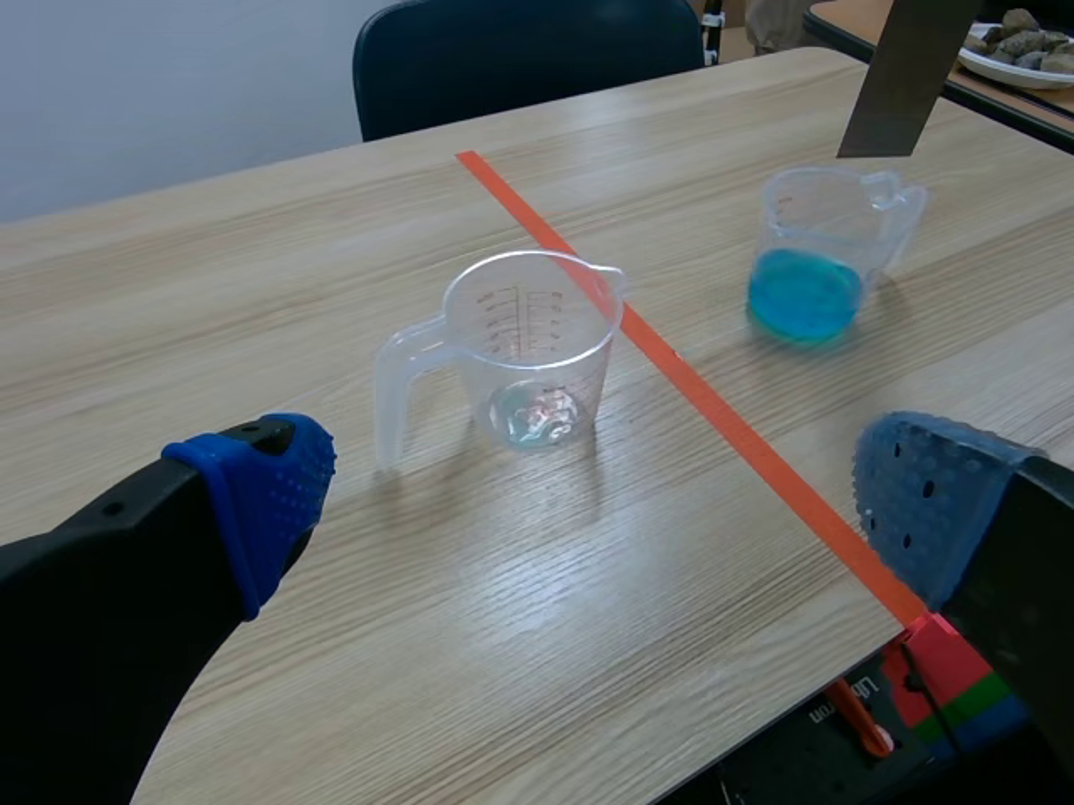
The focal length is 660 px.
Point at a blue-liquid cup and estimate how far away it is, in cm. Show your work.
Pixel: (799, 306)
Endpoints: (823, 340), (849, 171)
Span in pixels = √((849 − 823)² + (340 − 171)²) = 171 px
Actual span ≈ 11.5 cm
Depth = focal length × actual span / span in pixels = 660 × 11.5 / 171 = 44.4 cm
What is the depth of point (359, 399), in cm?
42.2
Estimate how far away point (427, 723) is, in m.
0.292
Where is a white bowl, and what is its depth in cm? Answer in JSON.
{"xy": [982, 66], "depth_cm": 74.8}
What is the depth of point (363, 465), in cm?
38.8
